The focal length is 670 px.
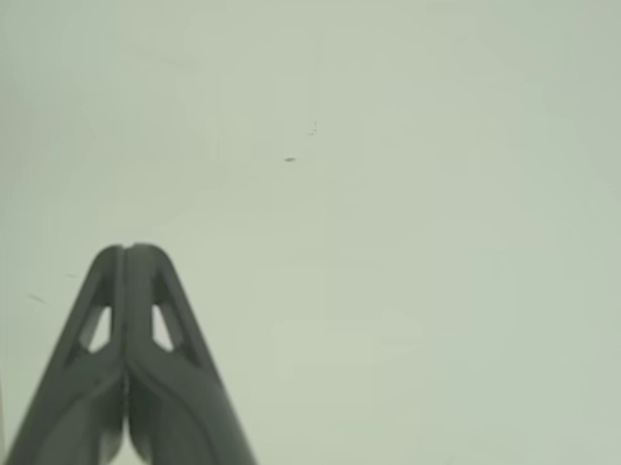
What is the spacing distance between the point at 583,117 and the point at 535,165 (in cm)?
4.8

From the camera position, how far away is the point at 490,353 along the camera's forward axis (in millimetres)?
659

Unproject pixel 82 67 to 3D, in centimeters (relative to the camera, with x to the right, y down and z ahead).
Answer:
(-18.5, -13.7, 51.9)

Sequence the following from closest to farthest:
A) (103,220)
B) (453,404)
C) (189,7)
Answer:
(189,7) → (103,220) → (453,404)

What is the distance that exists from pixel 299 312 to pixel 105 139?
0.239 meters

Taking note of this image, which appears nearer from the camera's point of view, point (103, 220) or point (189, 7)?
point (189, 7)

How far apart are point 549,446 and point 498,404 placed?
0.069 meters

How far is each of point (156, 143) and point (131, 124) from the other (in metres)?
0.027

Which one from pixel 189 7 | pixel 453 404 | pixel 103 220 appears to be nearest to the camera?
pixel 189 7

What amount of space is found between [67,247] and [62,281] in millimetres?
38

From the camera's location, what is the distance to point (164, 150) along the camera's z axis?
1.825ft

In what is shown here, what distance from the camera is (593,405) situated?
2.260 ft

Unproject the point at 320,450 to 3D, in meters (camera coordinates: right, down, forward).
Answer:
(0.006, 0.222, 0.715)

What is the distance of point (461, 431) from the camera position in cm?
69.7

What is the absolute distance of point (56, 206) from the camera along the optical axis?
0.573m

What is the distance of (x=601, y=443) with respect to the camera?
2.326 ft

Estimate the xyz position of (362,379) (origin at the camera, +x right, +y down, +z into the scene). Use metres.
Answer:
(0.044, 0.140, 0.678)

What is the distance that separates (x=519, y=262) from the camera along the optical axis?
24.41 inches

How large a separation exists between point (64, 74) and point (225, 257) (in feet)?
0.710

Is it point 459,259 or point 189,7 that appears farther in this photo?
point 459,259

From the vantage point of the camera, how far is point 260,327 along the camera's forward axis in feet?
2.105

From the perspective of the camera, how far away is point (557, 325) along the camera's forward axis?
0.648m
